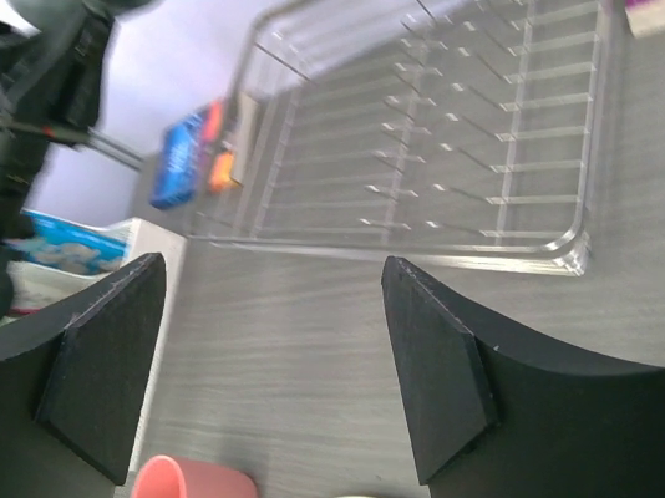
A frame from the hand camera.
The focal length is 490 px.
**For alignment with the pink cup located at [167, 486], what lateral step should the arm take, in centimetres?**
10.6 cm left

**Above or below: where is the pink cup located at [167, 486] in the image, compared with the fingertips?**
Below

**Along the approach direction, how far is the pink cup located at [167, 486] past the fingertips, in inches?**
0.5 in

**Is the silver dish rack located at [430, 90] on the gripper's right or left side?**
Right

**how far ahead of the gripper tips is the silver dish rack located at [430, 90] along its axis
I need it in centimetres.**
36.5 cm

